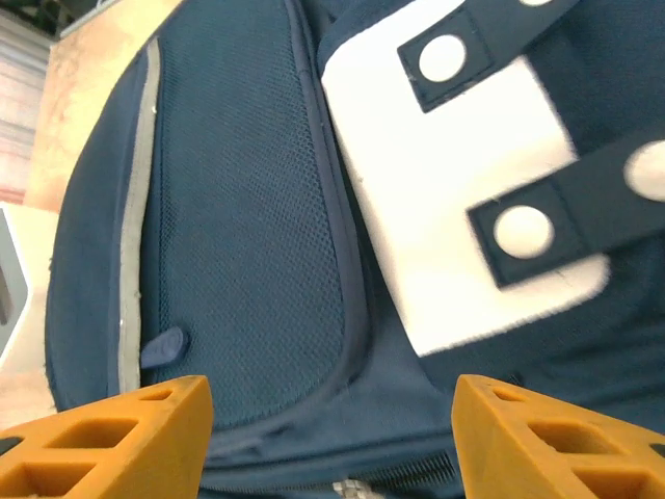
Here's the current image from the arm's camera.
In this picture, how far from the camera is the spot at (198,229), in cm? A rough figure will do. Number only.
18
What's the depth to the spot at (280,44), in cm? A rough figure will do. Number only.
17
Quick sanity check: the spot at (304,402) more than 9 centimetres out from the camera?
Yes.
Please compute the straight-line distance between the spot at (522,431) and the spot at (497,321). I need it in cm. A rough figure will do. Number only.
5
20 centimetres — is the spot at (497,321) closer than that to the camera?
Yes.
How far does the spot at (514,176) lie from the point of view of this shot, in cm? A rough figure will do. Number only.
11
